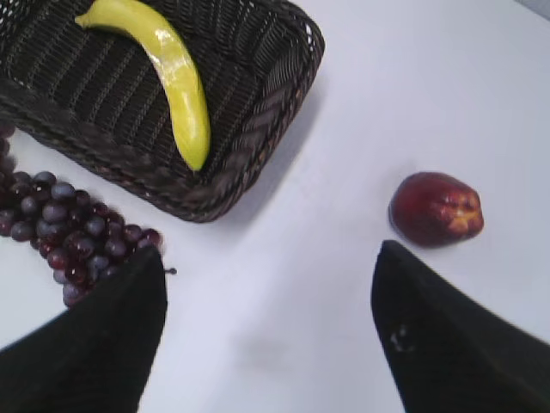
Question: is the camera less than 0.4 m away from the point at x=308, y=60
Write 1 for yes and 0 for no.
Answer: 1

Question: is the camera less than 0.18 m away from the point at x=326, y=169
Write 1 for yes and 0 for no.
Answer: 0

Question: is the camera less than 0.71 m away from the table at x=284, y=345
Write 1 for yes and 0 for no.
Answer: 1

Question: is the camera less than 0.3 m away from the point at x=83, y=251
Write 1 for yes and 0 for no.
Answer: 0

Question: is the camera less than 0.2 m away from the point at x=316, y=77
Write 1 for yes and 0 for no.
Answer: 0

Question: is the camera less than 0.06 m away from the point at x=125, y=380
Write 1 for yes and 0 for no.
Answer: 0

